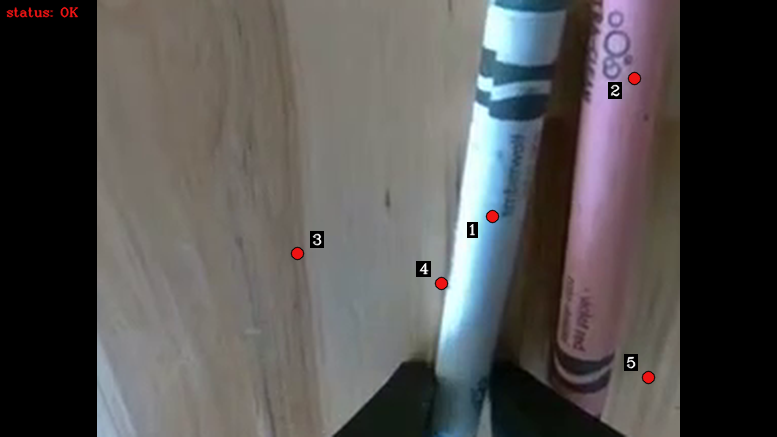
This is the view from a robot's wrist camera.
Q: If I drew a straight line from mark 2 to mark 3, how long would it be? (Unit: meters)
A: 0.048 m
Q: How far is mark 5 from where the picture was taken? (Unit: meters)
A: 0.097 m
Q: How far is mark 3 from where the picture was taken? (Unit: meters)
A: 0.091 m
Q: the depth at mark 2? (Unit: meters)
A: 0.070 m
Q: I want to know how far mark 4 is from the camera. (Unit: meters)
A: 0.091 m
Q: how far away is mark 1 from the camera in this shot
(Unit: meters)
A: 0.080 m
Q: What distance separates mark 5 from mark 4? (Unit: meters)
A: 0.036 m
